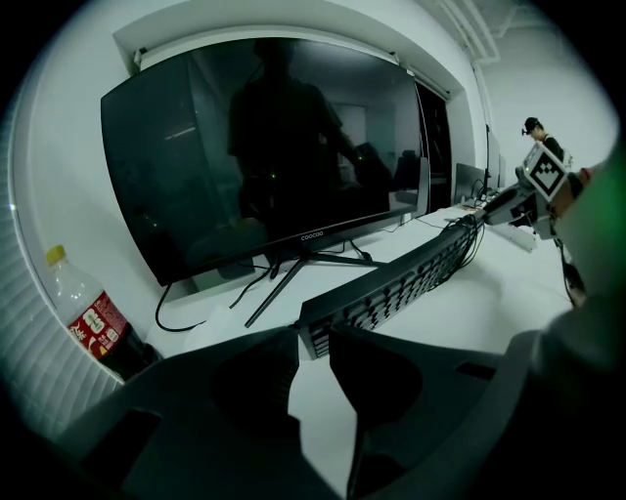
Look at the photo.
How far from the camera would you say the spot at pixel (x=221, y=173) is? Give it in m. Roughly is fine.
0.18 m
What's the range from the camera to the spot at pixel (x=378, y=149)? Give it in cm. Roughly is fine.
24 cm
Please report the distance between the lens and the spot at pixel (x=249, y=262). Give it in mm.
349 mm
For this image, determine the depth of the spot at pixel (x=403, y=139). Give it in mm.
245 mm
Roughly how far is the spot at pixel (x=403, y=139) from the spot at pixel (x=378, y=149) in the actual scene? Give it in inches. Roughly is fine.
3 in
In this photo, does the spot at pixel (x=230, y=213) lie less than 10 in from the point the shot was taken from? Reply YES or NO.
YES
